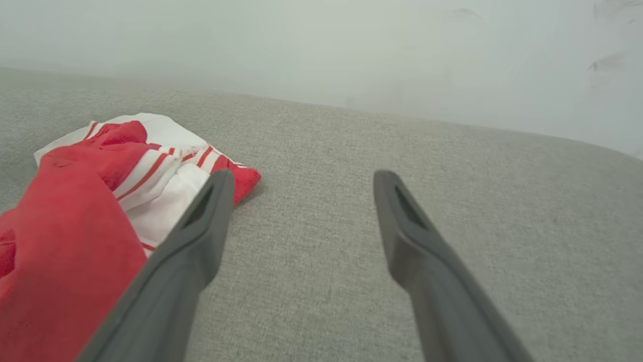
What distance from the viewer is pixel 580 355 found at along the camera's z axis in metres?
0.21

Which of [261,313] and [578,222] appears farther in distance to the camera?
[578,222]

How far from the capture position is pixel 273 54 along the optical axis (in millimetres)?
567

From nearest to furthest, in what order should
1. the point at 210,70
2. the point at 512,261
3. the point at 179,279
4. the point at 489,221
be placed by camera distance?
the point at 179,279 < the point at 512,261 < the point at 489,221 < the point at 210,70

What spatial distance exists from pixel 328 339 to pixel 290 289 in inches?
1.45

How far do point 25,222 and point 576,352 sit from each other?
292mm

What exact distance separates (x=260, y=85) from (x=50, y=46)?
0.43 metres

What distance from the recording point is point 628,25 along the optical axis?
457mm

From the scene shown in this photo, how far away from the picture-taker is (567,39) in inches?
18.94

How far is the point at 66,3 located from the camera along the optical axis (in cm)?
56.5

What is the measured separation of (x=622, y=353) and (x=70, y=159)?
0.34 metres

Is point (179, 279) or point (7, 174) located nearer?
point (179, 279)

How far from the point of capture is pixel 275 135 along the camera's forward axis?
1.127 feet

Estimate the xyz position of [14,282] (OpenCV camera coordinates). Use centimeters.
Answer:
(-11.1, 3.7, 11.9)

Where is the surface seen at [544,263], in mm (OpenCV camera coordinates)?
(155, 57, 255)

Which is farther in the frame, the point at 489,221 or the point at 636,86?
the point at 636,86

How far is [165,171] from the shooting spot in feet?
0.74

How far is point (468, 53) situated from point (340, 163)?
12.90 inches

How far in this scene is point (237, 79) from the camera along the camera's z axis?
1.992ft

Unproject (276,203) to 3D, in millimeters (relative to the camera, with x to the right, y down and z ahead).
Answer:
(-35, 17, 272)

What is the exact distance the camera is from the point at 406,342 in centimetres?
20.6

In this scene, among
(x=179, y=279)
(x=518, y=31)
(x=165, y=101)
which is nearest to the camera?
(x=179, y=279)

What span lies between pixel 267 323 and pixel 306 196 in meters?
0.10
